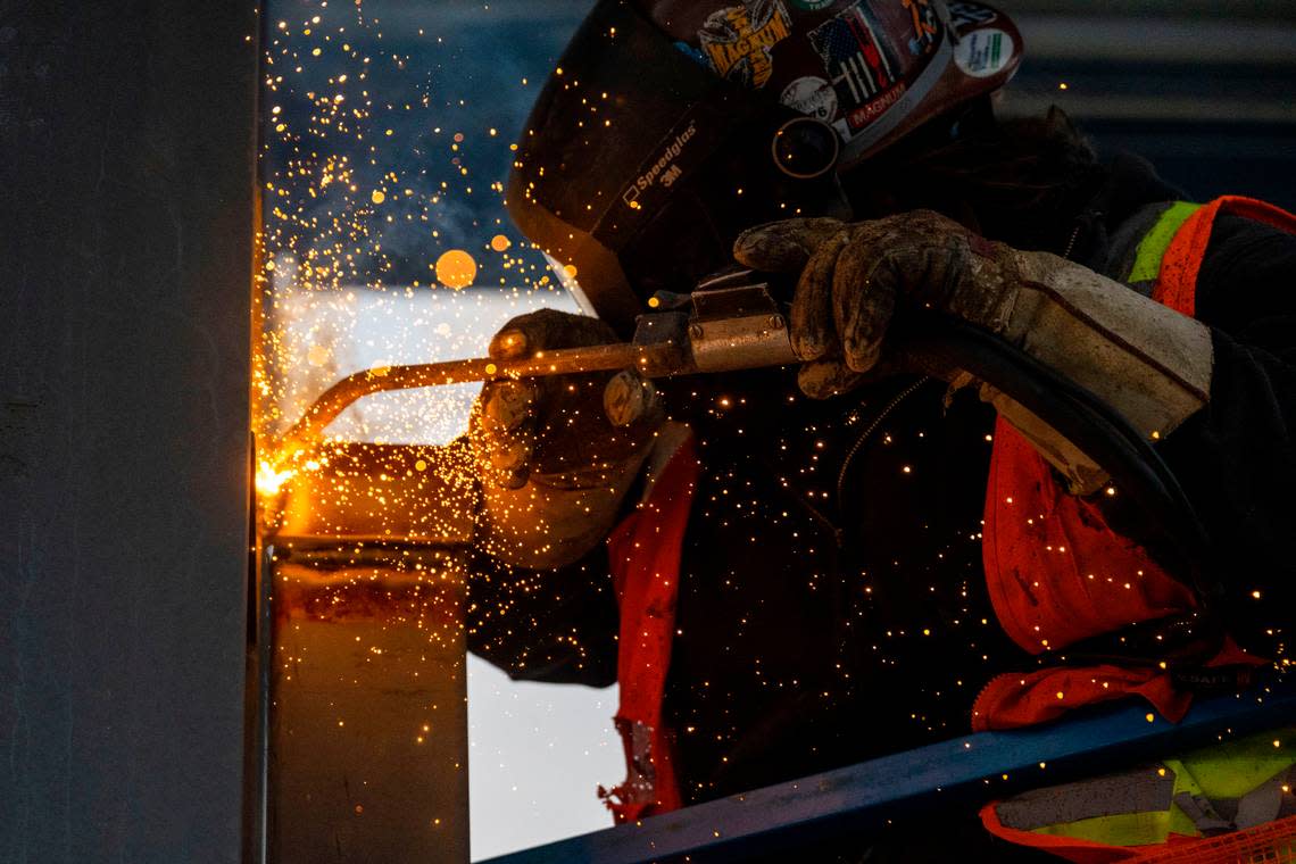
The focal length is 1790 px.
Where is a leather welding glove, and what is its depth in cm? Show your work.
Pixel: (990, 299)
Endpoints: (733, 249), (1209, 381)
Size in the image = √((1209 - 733)² + (381 - 249)²) = 494 px
Physical size ≈ 30.3 cm
Depth = focal length · physical size / size in the image = 1790 · 30.3 / 494 = 109.8 cm
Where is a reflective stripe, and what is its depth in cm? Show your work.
Pixel: (1090, 799)
Endpoints: (999, 815), (1173, 783)
Size in the image = √((1173 - 999)² + (815 - 783)²) = 177 px
Physical size ≈ 11.2 cm
Depth = focal length · physical size / size in the image = 1790 · 11.2 / 177 = 113.3 cm
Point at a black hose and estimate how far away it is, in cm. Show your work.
Pixel: (1077, 429)
Endpoints: (924, 313), (1220, 582)
Size in the image = √((1220 - 924)² + (582 - 313)²) = 400 px
Physical size ≈ 22.5 cm
Depth = focal length · physical size / size in the image = 1790 · 22.5 / 400 = 100.7 cm
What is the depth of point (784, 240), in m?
1.134
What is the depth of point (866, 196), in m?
1.448
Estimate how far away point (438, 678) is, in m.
0.987
